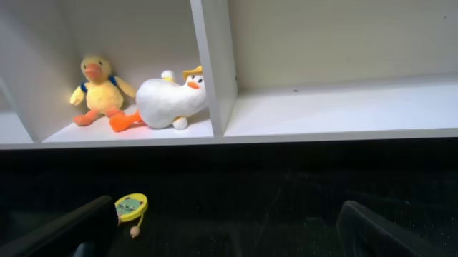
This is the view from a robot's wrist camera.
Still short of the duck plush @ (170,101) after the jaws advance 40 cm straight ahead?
no
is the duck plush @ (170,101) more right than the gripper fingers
no
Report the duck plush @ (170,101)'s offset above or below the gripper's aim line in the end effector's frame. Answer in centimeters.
5.2 cm down
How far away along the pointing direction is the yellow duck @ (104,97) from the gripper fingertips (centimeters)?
approximately 32.2 cm
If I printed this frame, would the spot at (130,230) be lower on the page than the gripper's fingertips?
yes
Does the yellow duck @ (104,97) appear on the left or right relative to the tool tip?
left
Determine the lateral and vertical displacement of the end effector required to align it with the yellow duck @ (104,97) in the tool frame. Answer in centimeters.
23.0 cm left, 7.3 cm down
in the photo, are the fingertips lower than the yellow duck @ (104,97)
yes
